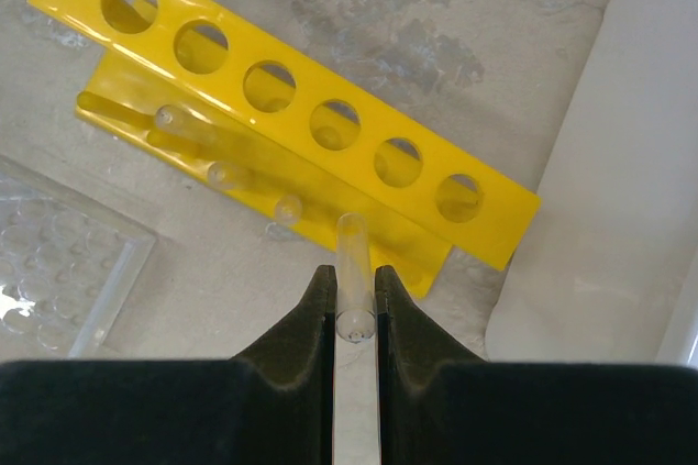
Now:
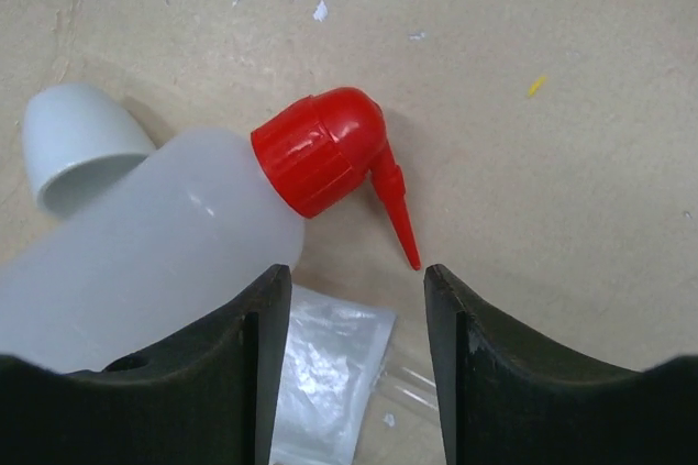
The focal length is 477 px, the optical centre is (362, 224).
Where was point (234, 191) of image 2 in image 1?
out of view
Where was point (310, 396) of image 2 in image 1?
out of view
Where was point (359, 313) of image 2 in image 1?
out of view
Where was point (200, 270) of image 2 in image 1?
out of view
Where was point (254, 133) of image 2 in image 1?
out of view
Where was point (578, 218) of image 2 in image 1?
out of view
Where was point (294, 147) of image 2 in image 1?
out of view
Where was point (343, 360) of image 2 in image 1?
out of view
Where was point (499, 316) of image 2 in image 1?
on the gripper
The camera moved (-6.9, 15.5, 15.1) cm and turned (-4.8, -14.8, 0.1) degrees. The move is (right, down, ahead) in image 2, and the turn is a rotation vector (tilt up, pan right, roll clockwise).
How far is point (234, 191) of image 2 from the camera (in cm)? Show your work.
In image 1: out of view, so can't triangulate
Estimated depth ≈ 14.3 cm
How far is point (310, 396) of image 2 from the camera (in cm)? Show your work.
In image 1: out of view, so can't triangulate
Estimated depth ≈ 19.6 cm
